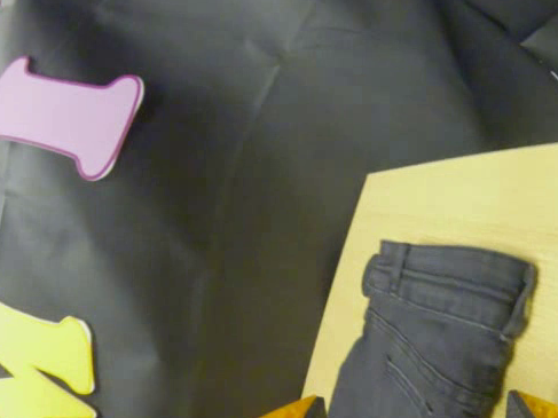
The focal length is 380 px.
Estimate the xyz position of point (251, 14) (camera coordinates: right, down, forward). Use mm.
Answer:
(-75, -354, 527)

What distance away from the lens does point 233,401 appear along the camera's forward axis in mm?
518

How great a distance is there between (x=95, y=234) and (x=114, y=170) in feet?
0.332

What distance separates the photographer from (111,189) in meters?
0.492

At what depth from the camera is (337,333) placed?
0.475 meters

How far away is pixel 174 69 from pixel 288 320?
1.540 feet

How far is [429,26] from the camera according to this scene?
508 mm

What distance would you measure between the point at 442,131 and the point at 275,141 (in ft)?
0.866

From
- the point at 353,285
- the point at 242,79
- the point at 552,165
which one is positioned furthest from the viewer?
the point at 242,79

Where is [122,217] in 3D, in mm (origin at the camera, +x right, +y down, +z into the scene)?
(-227, 6, 494)

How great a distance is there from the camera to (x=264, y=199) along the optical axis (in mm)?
545

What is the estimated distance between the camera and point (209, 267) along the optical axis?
1.699 feet

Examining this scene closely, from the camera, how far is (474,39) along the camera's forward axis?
0.520 metres

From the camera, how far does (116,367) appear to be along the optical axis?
493mm

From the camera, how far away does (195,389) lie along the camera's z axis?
0.505m

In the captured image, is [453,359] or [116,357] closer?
[453,359]

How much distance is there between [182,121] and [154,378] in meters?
0.423

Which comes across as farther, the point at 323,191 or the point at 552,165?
the point at 323,191

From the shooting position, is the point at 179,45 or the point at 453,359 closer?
the point at 453,359

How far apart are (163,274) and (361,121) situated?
0.387 m

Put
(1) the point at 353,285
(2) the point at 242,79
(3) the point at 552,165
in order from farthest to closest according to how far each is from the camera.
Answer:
(2) the point at 242,79 → (1) the point at 353,285 → (3) the point at 552,165

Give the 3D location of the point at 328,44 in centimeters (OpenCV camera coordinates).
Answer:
(5.5, -29.4, 52.9)

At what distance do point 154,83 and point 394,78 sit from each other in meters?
0.372
